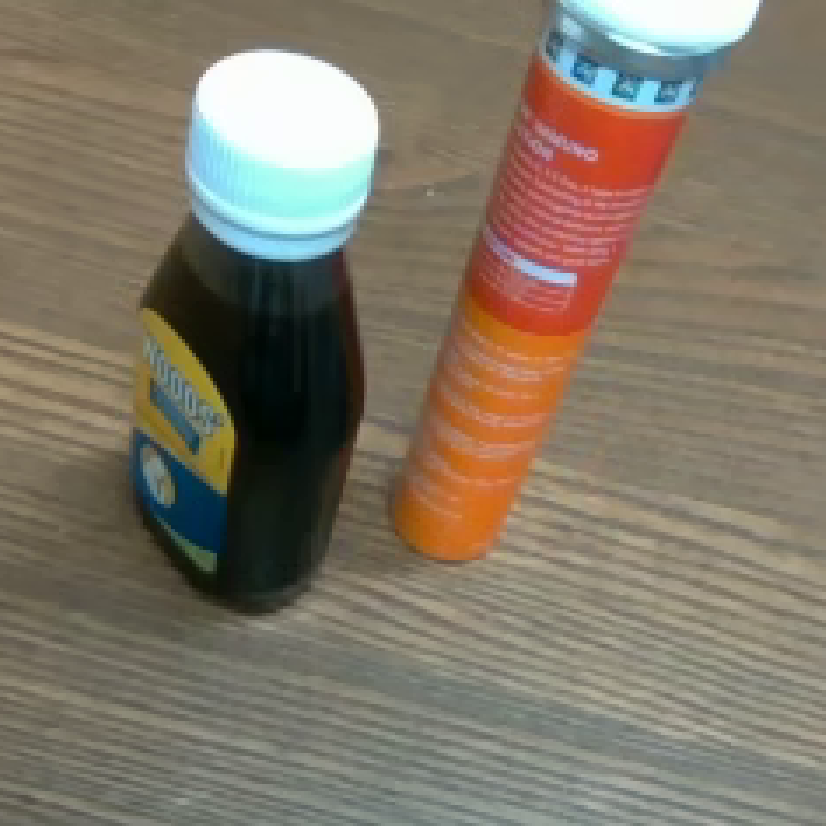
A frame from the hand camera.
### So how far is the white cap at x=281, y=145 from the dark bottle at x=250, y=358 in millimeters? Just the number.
40

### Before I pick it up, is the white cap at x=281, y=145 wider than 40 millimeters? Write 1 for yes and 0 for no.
0

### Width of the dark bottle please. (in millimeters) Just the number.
40

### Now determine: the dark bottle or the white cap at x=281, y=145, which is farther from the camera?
dark bottle

